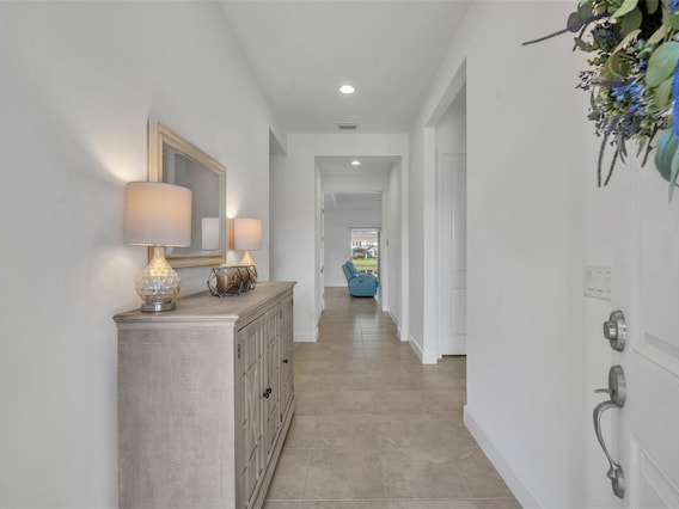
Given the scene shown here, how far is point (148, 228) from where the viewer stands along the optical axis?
1.37 metres

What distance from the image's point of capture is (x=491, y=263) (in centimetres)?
210

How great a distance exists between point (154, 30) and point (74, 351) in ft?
4.64

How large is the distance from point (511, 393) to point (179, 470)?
1565mm

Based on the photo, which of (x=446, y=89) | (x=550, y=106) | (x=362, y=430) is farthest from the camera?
(x=446, y=89)

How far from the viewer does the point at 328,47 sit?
292 cm

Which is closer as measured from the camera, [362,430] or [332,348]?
[362,430]

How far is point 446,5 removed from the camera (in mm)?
2413

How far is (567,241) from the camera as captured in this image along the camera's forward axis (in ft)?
4.42

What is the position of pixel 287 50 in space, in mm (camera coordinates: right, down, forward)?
(-426, -1688, 2983)

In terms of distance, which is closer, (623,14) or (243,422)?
(623,14)

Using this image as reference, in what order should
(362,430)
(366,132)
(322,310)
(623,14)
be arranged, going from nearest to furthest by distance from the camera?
(623,14) → (362,430) → (366,132) → (322,310)

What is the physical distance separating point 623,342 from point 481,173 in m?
1.63

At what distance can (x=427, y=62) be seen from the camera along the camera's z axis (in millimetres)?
3151

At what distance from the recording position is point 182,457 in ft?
4.50

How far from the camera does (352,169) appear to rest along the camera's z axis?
6659 millimetres

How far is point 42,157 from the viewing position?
3.49 ft

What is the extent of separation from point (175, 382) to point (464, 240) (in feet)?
11.6

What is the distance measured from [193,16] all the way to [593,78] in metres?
2.14

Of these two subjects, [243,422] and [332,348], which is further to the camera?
[332,348]

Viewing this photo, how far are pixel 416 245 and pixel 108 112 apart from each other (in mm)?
3545

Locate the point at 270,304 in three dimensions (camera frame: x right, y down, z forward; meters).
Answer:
(-0.38, 0.28, 2.02)

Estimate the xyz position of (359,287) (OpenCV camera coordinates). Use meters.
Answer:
(0.55, 0.88, 9.66)
